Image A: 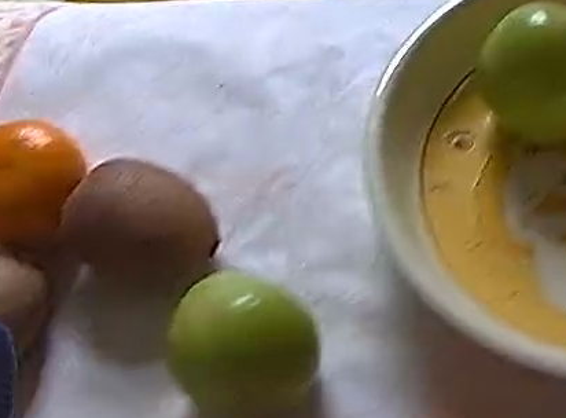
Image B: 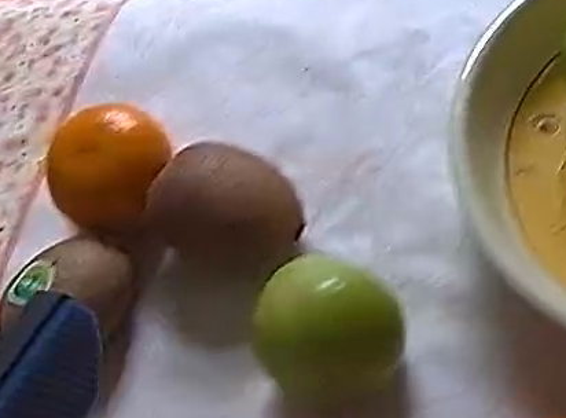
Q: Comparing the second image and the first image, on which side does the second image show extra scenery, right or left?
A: left
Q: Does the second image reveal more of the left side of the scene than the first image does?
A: yes
